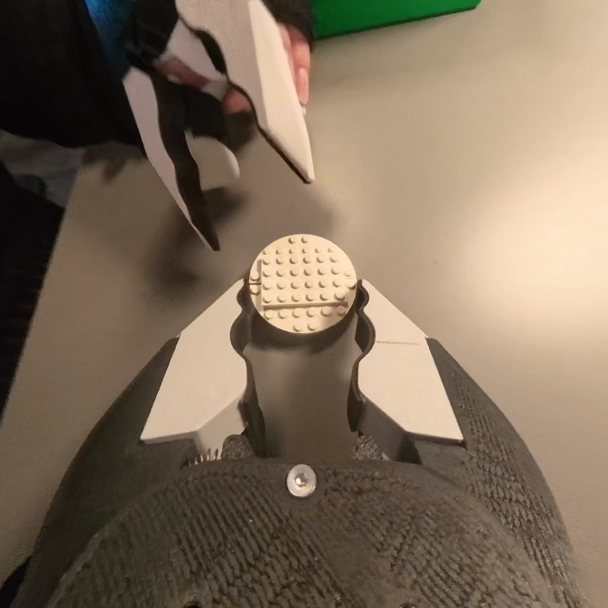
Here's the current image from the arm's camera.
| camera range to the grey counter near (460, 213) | 15.9 centimeters. |
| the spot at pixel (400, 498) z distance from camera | 4.7 centimeters. |
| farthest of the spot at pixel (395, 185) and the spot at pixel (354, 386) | The spot at pixel (395, 185). |
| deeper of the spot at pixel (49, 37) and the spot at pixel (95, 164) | The spot at pixel (95, 164). |
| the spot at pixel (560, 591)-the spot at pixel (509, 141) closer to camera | The spot at pixel (560, 591). |
